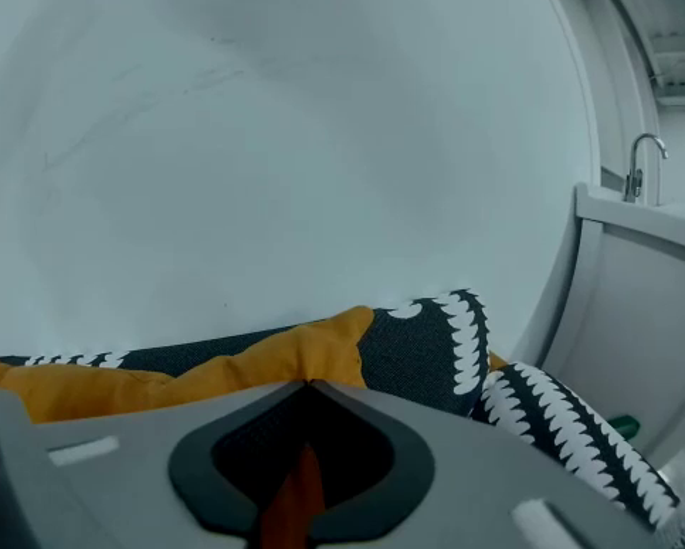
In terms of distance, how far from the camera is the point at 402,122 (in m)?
0.240

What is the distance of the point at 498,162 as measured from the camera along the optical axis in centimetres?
28.1

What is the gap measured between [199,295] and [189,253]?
2.33 inches

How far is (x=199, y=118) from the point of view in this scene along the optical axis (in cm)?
18.9

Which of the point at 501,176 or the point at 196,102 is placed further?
the point at 501,176

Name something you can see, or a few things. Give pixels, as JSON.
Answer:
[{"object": "white partition", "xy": [668, 307]}, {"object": "tap", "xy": [633, 186]}]

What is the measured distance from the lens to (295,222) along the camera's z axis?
248 millimetres

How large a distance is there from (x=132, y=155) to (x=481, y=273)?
53.6 centimetres

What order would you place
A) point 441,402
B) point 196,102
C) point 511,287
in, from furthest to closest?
point 511,287, point 441,402, point 196,102

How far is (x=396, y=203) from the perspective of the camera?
0.876ft

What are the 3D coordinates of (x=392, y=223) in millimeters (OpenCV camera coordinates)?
(64, -66, 273)

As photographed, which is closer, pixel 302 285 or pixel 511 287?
pixel 302 285

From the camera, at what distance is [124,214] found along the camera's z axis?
0.193 meters

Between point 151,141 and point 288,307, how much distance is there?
284mm

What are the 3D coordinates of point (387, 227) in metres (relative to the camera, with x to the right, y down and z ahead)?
(0.059, -0.060, 0.274)

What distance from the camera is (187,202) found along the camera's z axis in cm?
21.2

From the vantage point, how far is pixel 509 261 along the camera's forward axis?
342mm

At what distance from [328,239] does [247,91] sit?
0.206m
